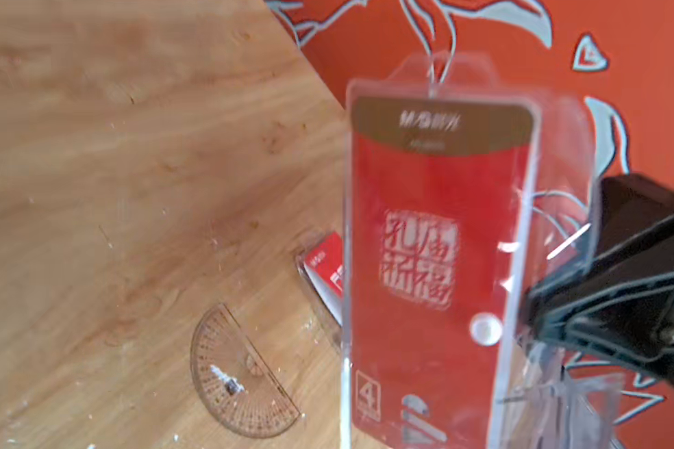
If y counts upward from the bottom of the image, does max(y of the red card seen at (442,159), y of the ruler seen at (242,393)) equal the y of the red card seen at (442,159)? yes
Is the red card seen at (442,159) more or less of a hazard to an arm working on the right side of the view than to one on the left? more
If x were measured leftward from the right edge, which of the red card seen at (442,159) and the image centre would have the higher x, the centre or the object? the centre
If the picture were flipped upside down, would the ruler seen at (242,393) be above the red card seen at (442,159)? yes
